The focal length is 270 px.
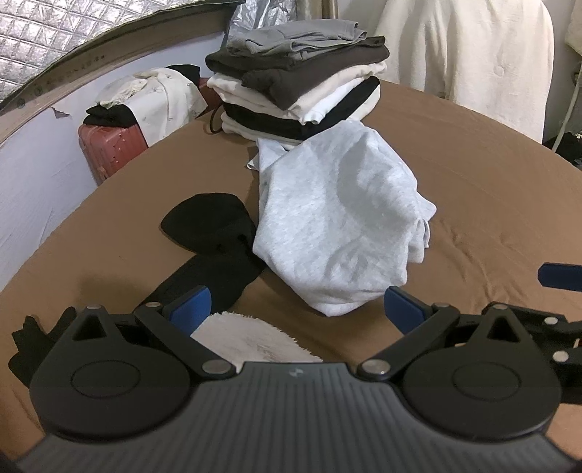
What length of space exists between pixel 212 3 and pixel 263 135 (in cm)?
59.4

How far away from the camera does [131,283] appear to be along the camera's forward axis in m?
0.342

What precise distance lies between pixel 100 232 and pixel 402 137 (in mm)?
665

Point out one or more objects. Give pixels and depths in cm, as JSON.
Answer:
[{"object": "bed", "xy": [491, 175], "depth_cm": 48.2}, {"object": "black garment", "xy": [215, 233], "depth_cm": 36.4}]

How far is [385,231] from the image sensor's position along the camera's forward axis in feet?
0.865

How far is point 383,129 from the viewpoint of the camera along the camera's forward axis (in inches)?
23.23

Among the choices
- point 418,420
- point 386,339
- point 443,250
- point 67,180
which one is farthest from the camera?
point 67,180

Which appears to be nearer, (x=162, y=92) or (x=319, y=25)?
(x=319, y=25)

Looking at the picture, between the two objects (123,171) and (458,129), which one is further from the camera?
(458,129)

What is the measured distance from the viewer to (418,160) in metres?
0.510

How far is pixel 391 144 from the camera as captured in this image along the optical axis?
1.794 feet

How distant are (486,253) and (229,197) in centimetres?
41.6

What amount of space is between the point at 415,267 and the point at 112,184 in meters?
0.605

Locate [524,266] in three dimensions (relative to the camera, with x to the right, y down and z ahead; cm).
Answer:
(38.8, 6.6, 33.0)

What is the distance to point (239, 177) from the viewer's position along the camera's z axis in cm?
48.2

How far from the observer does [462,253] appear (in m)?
0.357

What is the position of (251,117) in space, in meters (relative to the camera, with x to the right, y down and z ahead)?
(-0.089, -0.229, 0.524)

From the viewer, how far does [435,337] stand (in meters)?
0.070
